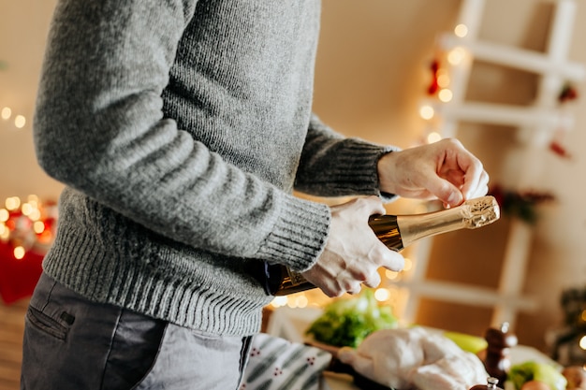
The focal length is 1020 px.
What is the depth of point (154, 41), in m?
0.928
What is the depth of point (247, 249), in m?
0.964
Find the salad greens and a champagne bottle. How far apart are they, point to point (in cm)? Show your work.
Salad greens: pixel (351, 320), depth ≈ 154.6 cm
Champagne bottle: pixel (399, 236), depth ≈ 107.8 cm
Offset across the image ≈ 14.9 cm
Depth offset = 154.6 − 107.8 = 46.8 cm
Distance = √(offset across the image² + depth offset²) = √(14.9² + 46.8²) = 49.1 cm
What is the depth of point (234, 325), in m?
1.071
